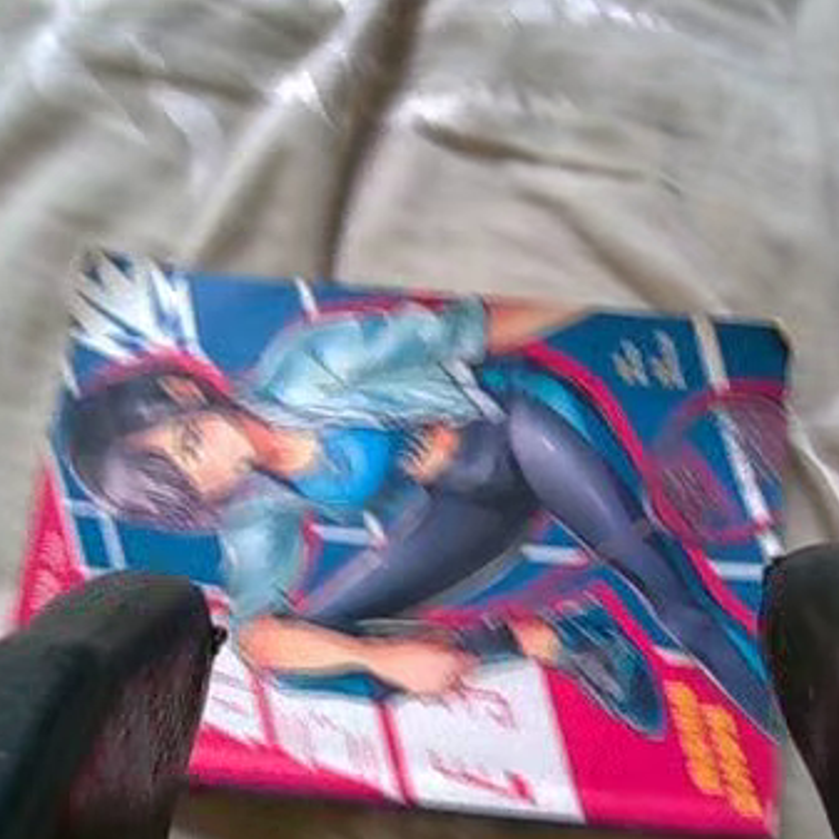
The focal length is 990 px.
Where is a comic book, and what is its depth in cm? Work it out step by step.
Position in the image: (471, 524)
Opposite edges: (388, 803), (442, 295)
Span in the image = sqrt((442 - 388)**2 + (803 - 295)**2) = 511 px
True span ~ 13.4 cm
Depth = focal length * true span / span in the image = 990 * 13.4 / 511 = 26.0 cm
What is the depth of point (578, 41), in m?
0.292
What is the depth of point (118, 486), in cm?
26.4
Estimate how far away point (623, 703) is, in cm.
24.6
